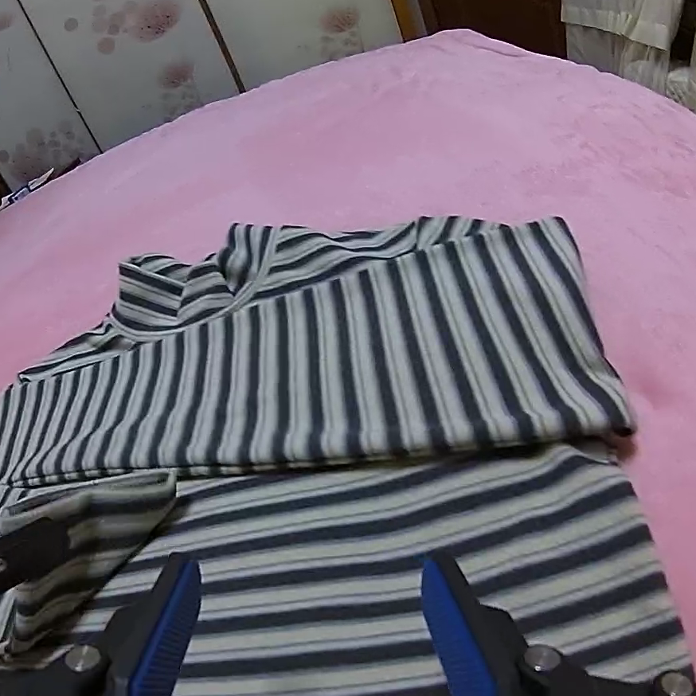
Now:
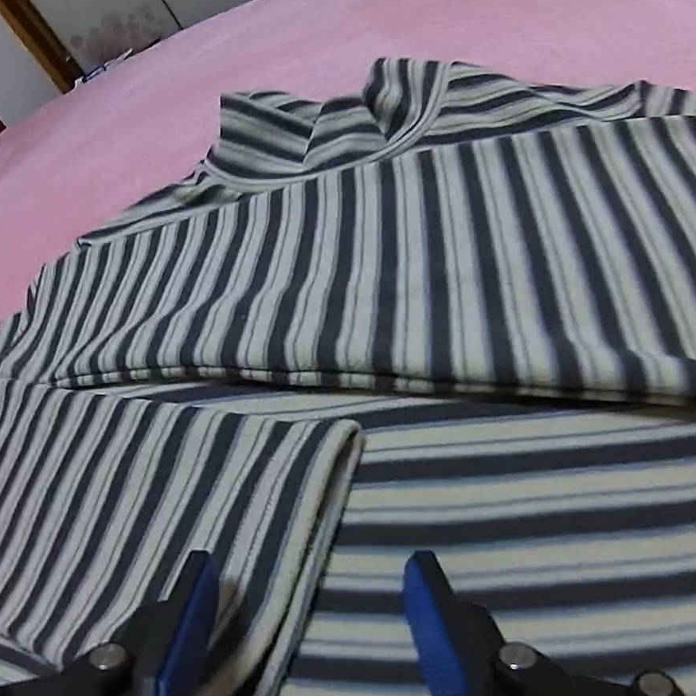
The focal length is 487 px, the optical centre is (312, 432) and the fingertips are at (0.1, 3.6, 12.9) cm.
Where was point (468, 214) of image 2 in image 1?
[276, 352]
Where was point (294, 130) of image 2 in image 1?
[171, 290]
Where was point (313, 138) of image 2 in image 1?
[183, 297]
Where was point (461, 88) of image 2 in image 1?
[285, 249]
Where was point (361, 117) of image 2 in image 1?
[215, 280]
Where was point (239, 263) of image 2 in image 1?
[133, 398]
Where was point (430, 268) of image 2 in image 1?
[249, 394]
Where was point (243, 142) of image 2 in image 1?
[136, 302]
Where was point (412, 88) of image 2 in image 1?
[253, 251]
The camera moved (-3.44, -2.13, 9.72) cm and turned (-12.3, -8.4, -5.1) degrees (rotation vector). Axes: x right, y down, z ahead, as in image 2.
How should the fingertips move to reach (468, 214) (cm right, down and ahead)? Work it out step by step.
In image 1: (276, 352)
Lens distortion: too large to triangulate
Estimated depth ≈ 16.5 cm
Right of the camera ≈ 5.9 cm
Down from the camera ≈ -8.3 cm
From the fingertips = (right, down, depth) - fingertips = (5.9, -8.3, 16.5) - (0.1, 3.6, 12.9) = (5.8, -11.9, 3.6) cm
Is that point where the fingertips would close? no
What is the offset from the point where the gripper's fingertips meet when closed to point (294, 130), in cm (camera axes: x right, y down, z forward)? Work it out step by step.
In image 1: (171, 290)
Lens distortion: too large to triangulate
Estimated depth ≈ 23.8 cm
Right of the camera ≈ -1.0 cm
Down from the camera ≈ -17.2 cm
From the fingertips = (right, down, depth) - fingertips = (-1.0, -17.2, 23.8) - (0.1, 3.6, 12.9) = (-1.1, -20.8, 10.9) cm
Is that point where the fingertips would close? no
